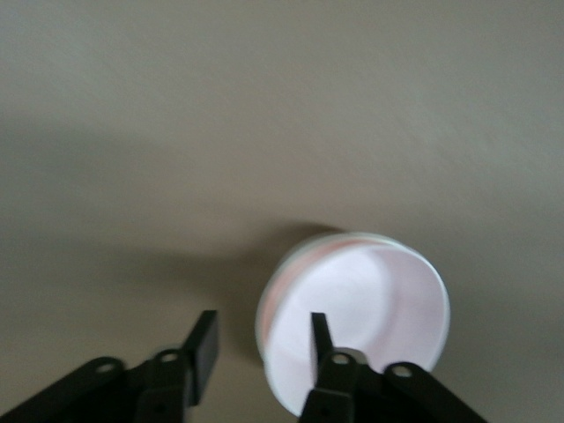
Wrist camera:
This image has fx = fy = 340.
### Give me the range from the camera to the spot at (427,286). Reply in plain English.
Around 22.3 centimetres.

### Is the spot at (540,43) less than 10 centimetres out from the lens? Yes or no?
no

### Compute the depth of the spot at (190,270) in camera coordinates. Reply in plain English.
Maybe 23.7 centimetres.

